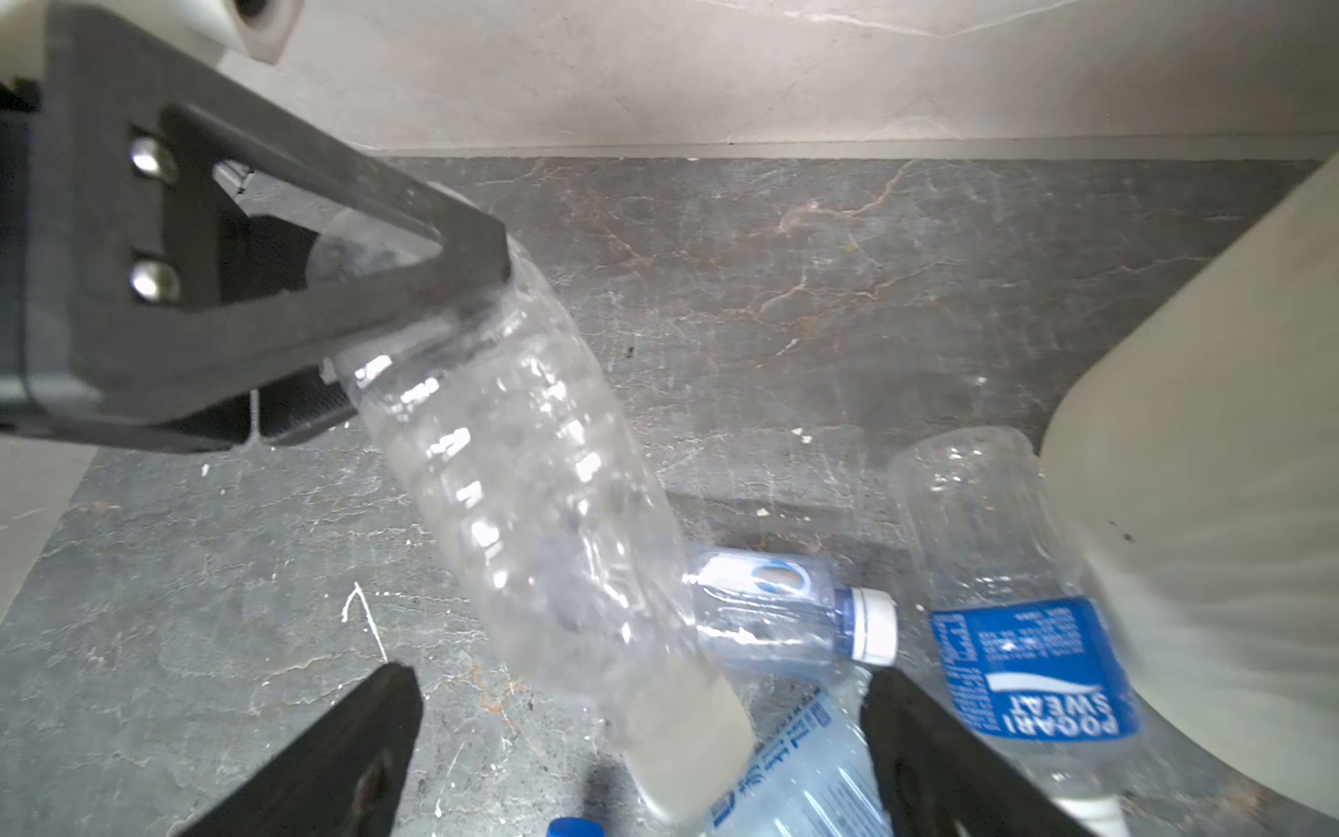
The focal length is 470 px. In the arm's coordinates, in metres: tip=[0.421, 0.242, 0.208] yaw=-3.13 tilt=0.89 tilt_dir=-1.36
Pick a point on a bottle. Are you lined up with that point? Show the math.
Bottle: pixel (1039, 687)
Spot straight below the gripper: (713, 648)
Gap right in the image: about 0.131 m
Gap up in the image: about -0.010 m
Image right, in the arm's axes = (cos(yaw), sin(yaw)) = (cos(-3.13), sin(-3.13)) = (-1.000, -0.012)
Image up, in the arm's axes = (-sin(yaw), cos(yaw)) = (0.012, -1.000)
Move = gap right * image right + gap up * image up = 0.131 * (-1.000, -0.012) + (-0.010) * (0.012, -1.000) = (-0.131, 0.008) m
Target = tip + move = (0.421, 0.242) + (-0.131, 0.008) = (0.290, 0.250) m
Distance to move = sqrt((-0.131)^2 + 0.008^2) = 0.131 m
Lined up (within 0.02 m)? 0.131 >= 0.02, so no
